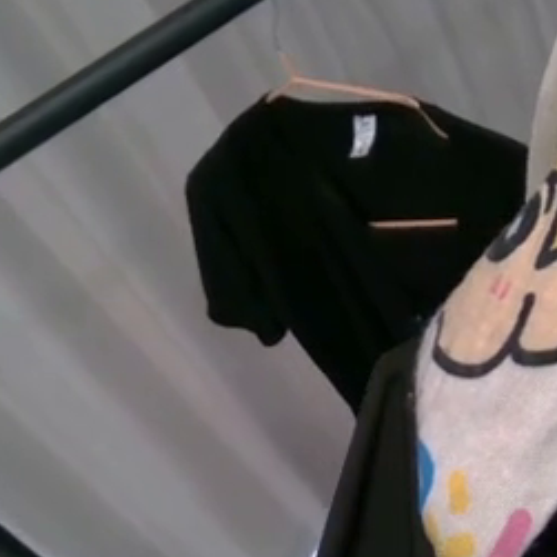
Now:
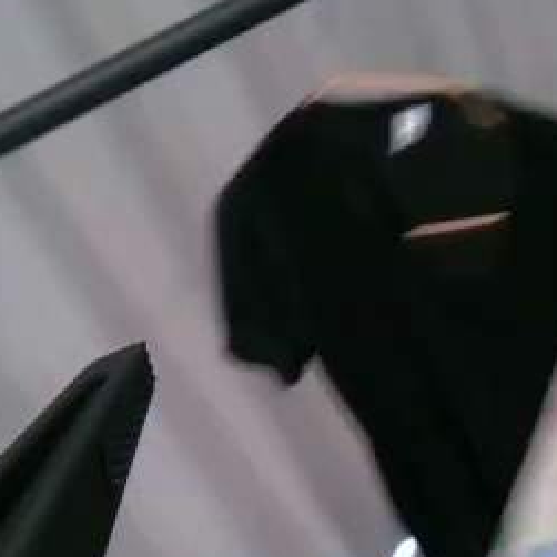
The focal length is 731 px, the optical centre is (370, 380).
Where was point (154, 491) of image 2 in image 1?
[126, 480]
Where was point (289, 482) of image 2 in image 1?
[259, 454]
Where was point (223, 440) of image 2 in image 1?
[189, 422]
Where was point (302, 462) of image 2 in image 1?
[271, 434]
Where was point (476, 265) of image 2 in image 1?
[444, 256]
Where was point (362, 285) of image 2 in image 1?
[332, 281]
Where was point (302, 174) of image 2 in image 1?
[263, 178]
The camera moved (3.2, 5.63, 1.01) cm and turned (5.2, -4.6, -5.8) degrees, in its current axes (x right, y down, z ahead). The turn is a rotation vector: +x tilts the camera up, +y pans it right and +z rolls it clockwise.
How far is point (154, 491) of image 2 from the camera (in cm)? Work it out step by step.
In image 1: (126, 480)
Lens distortion: small
Corrected for the turn = (126, 480) rotated by (-5.2, 4.6, 5.8) degrees = (174, 523)
Disparity in y = 523 − 491 = 32 px
Pixels from centre = 523 − 380 = 143 px
Depth = (focal length × move down − pixels from centre × move ahead) / disparity = (731 × 5.63 − 143 × 1.01) / 32 = (4115.53 − 144.43) / 32 = 3971.1 / 32 = 124.1 cm
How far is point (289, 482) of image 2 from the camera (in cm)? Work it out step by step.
In image 1: (259, 454)
Lens distortion: small
Corrected for the turn = (259, 454) rotated by (-5.2, 4.6, 5.8) degrees = (307, 512)
Disparity in y = 512 − 482 = 30 px
Pixels from centre = 512 − 380 = 132 px
Depth = (focal length × move down − pixels from centre × move ahead) / disparity = (731 × 5.63 − 132 × 1.01) / 30 = (4115.53 − 133.32) / 30 = 3982.21 / 30 = 132.7 cm
